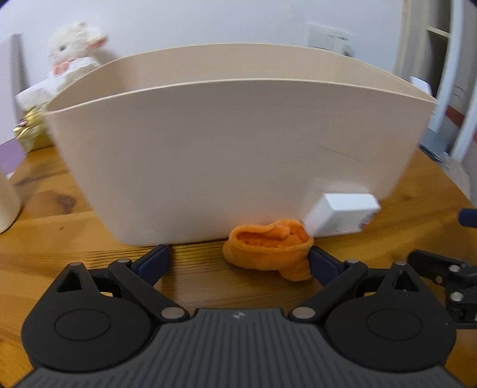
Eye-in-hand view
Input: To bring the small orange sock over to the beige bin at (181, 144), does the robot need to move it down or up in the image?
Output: up
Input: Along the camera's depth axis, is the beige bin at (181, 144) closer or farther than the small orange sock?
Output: closer
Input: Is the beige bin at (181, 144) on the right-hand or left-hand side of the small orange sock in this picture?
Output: left
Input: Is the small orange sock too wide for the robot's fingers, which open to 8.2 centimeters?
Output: nope
